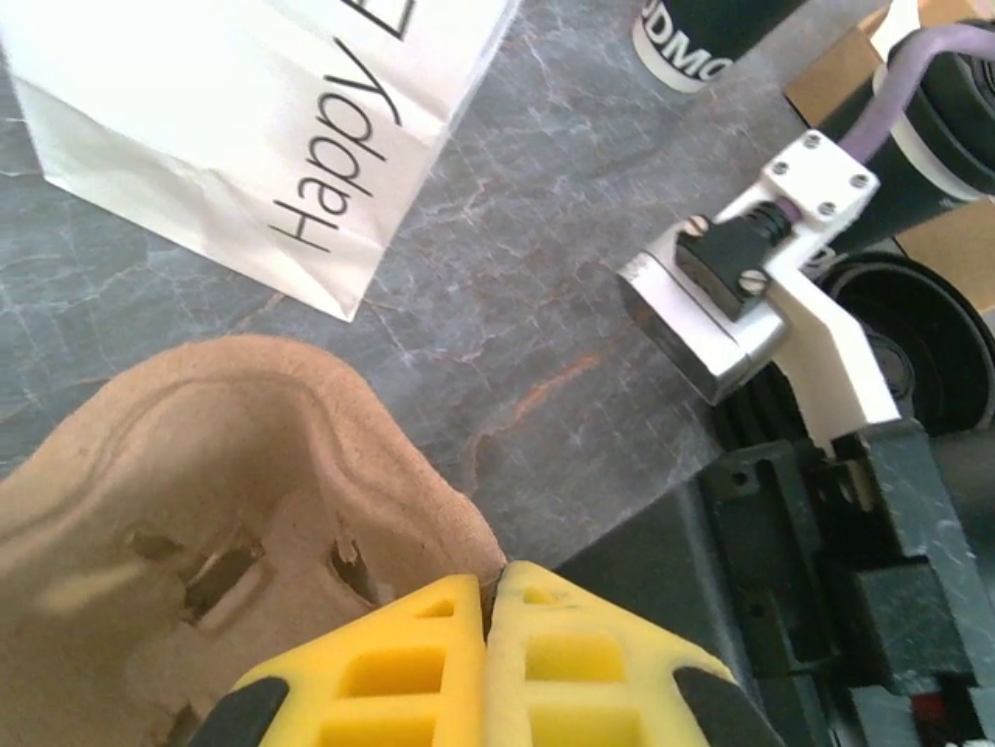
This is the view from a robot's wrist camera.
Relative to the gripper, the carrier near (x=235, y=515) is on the left.
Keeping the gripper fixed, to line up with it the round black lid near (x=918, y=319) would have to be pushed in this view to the left.
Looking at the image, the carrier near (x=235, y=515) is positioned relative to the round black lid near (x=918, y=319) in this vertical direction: down.
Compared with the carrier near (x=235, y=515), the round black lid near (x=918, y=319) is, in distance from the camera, farther.
